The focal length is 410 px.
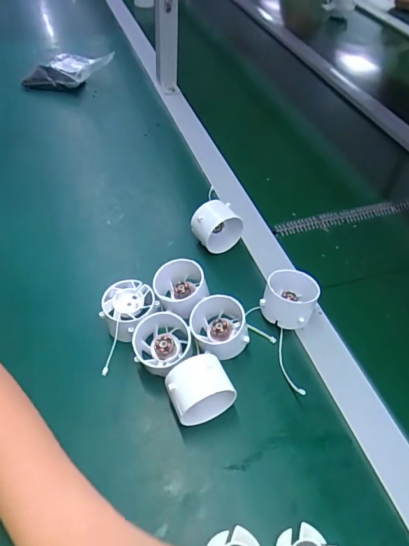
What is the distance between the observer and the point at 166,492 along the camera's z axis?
1.021ft

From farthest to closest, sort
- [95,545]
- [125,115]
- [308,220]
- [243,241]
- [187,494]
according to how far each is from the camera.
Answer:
[125,115], [308,220], [243,241], [187,494], [95,545]

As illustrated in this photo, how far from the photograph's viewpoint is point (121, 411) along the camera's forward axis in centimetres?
35.8

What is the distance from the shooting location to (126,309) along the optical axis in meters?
0.383

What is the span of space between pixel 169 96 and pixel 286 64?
0.591 m

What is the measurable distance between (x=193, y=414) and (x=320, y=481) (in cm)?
11.0

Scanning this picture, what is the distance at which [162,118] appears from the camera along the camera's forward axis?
651 mm

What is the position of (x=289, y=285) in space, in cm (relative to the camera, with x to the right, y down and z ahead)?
(8.4, 1.2, 40.4)

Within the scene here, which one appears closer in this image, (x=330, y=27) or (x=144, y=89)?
(x=144, y=89)

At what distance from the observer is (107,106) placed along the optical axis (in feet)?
2.278

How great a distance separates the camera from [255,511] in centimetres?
30.6

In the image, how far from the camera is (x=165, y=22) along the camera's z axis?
68.6cm

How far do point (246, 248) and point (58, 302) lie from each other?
232mm

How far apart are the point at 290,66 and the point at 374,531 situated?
1.164 m

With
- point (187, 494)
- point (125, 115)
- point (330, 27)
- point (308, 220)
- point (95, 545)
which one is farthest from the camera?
point (330, 27)

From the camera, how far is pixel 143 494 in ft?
1.022

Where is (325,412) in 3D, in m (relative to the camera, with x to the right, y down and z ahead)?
(0.104, 0.119, 0.348)

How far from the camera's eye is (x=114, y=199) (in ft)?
1.801

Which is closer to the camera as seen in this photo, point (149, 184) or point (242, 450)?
point (242, 450)

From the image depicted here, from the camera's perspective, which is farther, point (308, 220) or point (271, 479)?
point (308, 220)

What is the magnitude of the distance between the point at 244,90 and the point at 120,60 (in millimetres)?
627

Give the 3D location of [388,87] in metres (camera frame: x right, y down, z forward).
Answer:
(0.644, -0.651, 1.428)
